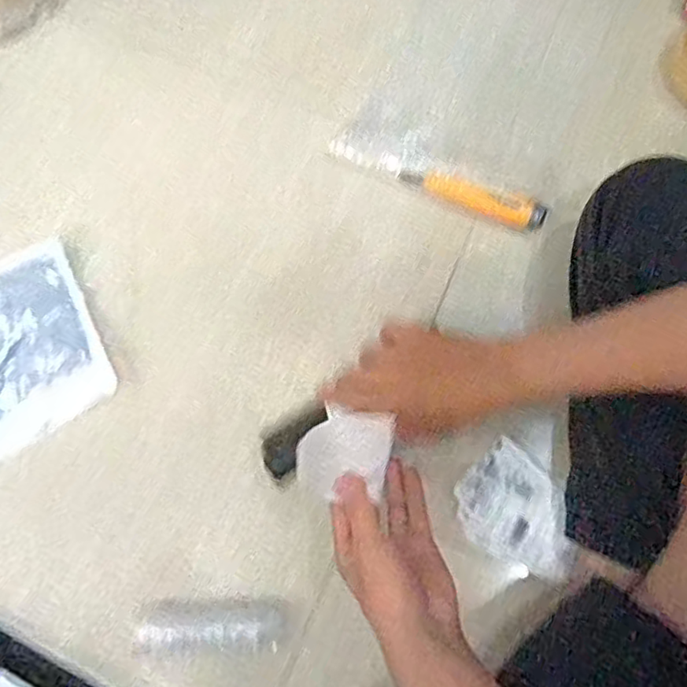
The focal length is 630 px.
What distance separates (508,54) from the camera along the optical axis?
0.714 meters

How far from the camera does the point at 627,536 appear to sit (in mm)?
539

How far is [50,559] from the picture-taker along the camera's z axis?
0.694 m

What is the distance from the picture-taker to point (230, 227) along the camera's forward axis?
75.8 cm

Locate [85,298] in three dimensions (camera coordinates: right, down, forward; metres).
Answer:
(-0.270, -0.055, 0.728)

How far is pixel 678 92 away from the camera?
673 millimetres

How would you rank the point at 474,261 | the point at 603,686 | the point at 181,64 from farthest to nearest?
1. the point at 181,64
2. the point at 474,261
3. the point at 603,686

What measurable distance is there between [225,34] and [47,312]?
395mm

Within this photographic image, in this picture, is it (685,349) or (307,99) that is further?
(307,99)

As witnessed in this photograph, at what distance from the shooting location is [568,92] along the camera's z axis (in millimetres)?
698

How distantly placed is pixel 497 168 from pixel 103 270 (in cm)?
45.4

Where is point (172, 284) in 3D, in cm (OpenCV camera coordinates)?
(-18.7, -7.3, 75.1)

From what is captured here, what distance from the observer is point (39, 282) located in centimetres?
72.6

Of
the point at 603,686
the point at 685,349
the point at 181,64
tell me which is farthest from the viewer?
the point at 181,64

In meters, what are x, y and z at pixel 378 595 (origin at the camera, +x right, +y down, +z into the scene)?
(0.030, 0.176, 0.487)

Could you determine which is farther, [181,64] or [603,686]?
[181,64]

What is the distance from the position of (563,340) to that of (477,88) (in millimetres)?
378

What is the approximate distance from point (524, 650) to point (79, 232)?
0.629 meters

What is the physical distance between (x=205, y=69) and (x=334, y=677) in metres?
0.687

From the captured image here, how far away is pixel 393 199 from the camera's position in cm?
72.3

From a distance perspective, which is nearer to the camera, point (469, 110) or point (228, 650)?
point (228, 650)

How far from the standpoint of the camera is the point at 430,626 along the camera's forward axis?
471 millimetres

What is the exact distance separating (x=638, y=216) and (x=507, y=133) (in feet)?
0.781
